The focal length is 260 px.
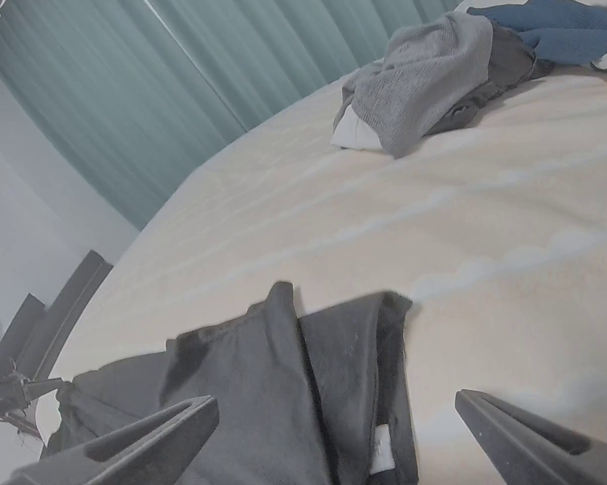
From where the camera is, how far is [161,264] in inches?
21.35

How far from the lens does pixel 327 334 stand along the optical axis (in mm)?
153

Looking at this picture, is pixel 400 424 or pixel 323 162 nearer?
pixel 400 424

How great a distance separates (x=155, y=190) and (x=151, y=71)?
38.80 inches

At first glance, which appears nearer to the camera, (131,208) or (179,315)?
(179,315)

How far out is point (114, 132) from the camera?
1.73 metres

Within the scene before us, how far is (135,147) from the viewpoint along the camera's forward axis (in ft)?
5.99

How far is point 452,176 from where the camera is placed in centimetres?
19.4

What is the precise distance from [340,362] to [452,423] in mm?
68

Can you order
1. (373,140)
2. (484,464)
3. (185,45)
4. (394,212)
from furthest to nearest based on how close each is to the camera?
(185,45) > (373,140) > (394,212) > (484,464)

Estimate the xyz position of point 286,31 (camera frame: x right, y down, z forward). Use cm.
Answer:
(-11.4, -114.0, 121.5)

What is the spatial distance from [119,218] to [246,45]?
193.7 centimetres

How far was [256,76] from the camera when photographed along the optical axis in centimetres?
140.1

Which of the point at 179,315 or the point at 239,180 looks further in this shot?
the point at 239,180

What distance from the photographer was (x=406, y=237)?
0.18 meters

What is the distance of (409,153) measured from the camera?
0.25 m

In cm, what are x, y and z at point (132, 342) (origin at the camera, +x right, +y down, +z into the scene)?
(-27.8, 15.2, 36.1)

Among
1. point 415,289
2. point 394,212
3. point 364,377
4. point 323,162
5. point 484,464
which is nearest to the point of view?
point 484,464

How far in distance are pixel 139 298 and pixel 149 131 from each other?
1746 mm

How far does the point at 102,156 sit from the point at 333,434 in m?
2.59

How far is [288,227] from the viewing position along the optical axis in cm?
28.8

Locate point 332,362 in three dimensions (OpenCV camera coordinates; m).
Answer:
(0.016, 0.068, 0.139)

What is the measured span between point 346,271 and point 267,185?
0.29 metres
